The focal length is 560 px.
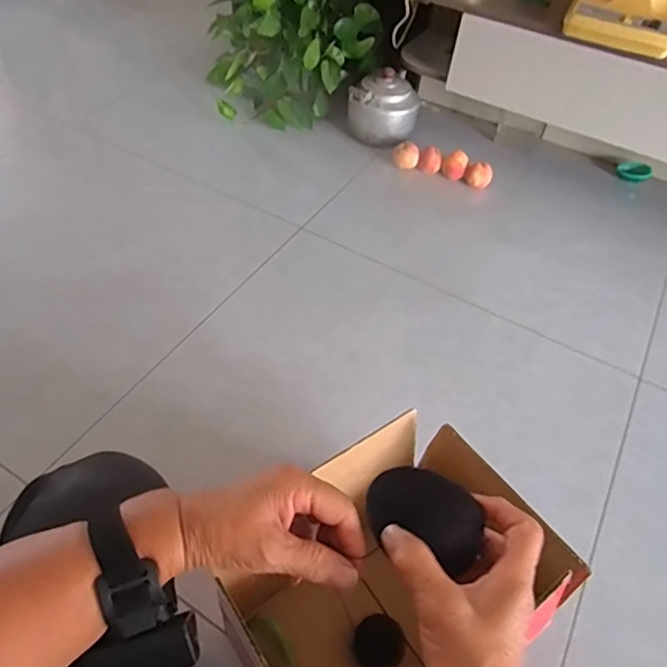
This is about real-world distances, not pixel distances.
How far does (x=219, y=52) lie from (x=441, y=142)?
0.743 m

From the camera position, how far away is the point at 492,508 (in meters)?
0.388

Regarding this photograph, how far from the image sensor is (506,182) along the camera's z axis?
1.513 metres

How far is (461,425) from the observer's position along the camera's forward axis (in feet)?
3.379

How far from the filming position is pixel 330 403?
3.354 feet

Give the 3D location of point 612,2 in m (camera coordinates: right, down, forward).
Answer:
(0.633, -0.752, 1.281)

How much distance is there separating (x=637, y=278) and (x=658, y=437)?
1.479 ft

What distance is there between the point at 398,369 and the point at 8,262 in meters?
0.857

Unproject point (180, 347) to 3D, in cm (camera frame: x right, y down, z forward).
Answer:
(-29.6, 2.7, 107.4)

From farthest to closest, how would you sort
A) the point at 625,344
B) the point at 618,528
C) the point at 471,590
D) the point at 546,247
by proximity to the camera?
the point at 546,247, the point at 625,344, the point at 618,528, the point at 471,590

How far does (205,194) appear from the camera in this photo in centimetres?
141.5

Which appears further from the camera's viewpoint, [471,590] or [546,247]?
[546,247]

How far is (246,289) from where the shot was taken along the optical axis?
46.99 inches

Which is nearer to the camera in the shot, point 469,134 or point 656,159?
point 656,159

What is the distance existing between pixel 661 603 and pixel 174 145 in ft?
5.106

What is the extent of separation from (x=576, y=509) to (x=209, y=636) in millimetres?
622

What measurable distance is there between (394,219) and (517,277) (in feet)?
1.099

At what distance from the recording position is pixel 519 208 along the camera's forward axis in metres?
1.463

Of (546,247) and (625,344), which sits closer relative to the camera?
(625,344)

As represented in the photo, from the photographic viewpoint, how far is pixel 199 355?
1072 millimetres

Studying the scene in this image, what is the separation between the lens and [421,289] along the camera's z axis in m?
1.208

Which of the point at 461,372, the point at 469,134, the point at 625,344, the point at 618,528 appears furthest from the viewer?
the point at 469,134

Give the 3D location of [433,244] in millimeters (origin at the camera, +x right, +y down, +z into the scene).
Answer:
(243, -217, 1377)
